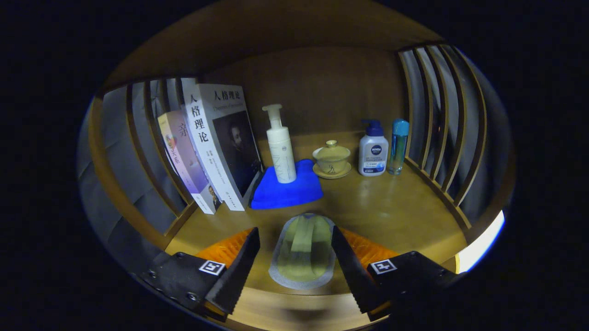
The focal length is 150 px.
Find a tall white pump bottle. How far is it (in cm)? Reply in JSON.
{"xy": [281, 149], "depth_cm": 27.7}
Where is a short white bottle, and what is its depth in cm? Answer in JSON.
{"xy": [372, 149], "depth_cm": 27.0}
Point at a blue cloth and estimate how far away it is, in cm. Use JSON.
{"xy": [287, 191], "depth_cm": 27.1}
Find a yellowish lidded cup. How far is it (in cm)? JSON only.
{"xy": [331, 157], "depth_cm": 29.2}
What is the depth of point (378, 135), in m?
0.256
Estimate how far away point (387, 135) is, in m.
0.325
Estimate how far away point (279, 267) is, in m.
0.131
